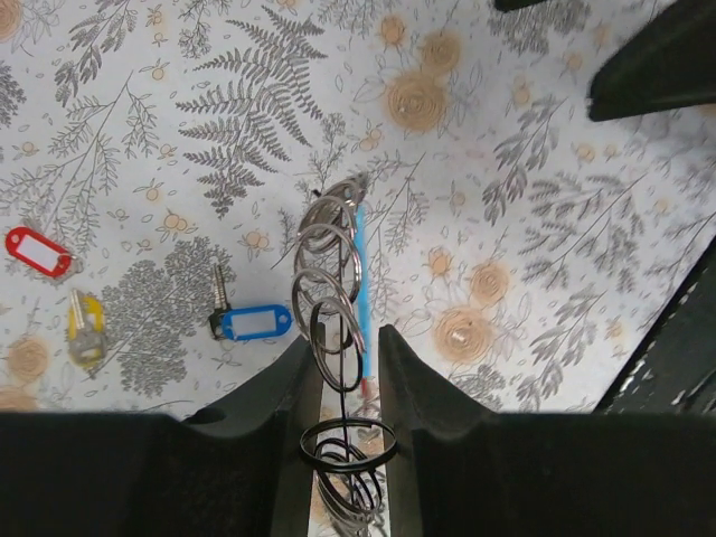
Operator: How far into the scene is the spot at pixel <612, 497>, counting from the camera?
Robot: about 3.0 cm
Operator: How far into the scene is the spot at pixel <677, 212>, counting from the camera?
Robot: about 31.5 cm
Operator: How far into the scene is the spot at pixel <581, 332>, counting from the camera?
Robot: about 31.2 cm
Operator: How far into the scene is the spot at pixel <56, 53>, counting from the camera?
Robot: about 31.2 cm
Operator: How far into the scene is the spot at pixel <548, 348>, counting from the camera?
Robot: about 31.1 cm
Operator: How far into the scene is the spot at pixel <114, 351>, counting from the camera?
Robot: about 30.6 cm
